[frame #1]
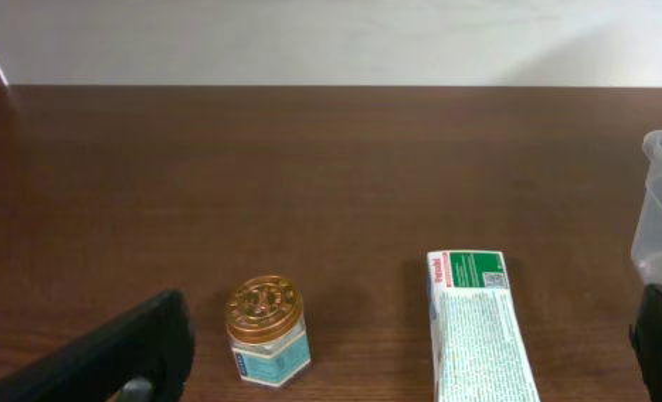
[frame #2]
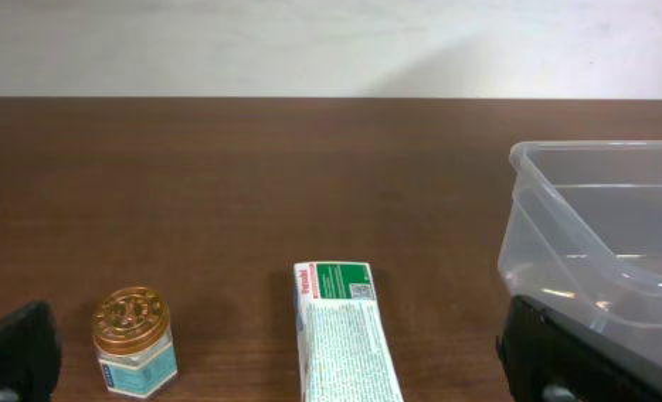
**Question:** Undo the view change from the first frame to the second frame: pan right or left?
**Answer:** Left.

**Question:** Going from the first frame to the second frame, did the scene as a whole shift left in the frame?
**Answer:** Yes.

